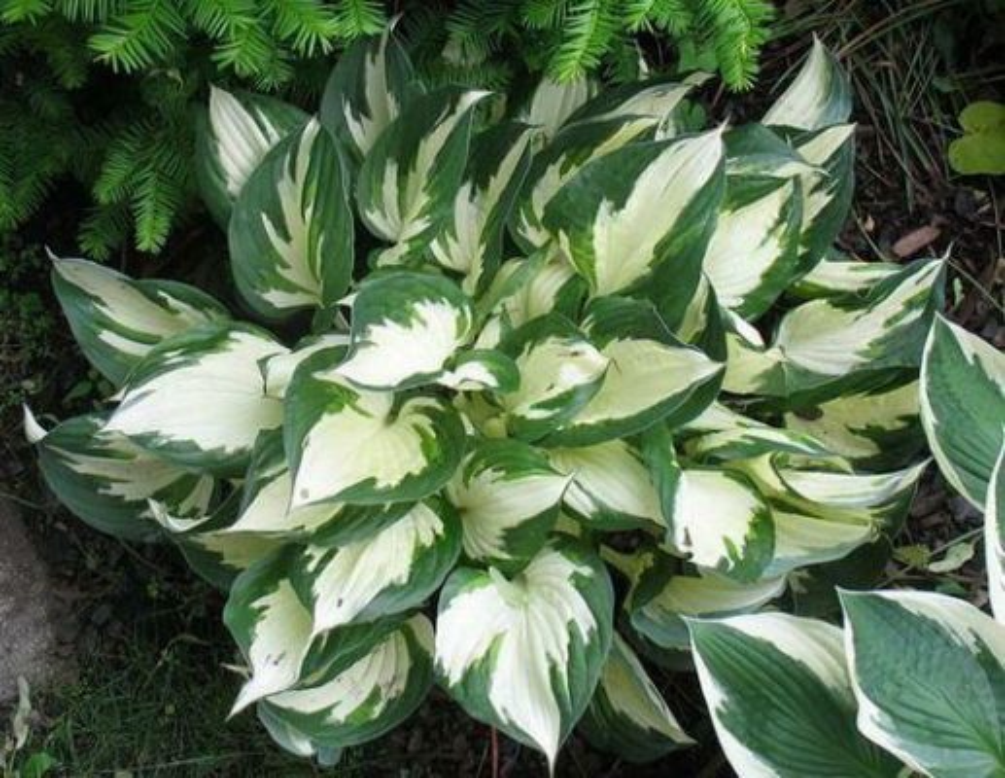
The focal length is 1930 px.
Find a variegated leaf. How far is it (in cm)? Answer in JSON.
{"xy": [527, 642], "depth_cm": 122.0}
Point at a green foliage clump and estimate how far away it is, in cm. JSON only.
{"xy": [510, 399], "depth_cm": 124.5}
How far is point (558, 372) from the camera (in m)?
1.21
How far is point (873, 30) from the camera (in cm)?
153.8
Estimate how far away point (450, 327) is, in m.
1.23
